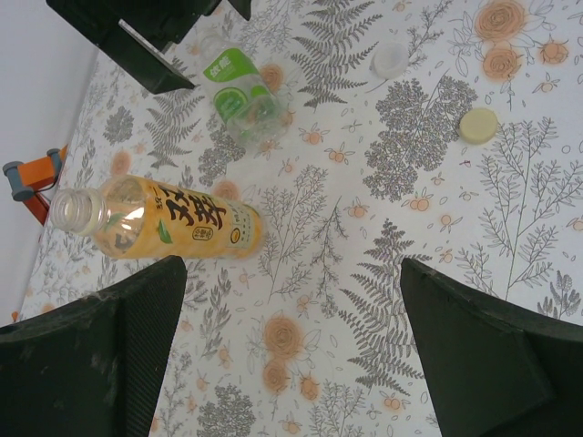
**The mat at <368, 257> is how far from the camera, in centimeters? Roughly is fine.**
35 centimeters

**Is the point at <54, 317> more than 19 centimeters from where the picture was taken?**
Nope

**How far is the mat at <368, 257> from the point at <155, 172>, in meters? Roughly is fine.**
0.31 meters

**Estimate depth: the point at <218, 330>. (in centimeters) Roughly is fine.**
41 centimeters

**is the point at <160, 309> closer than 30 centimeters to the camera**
Yep

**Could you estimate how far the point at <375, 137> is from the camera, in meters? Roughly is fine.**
0.36 meters

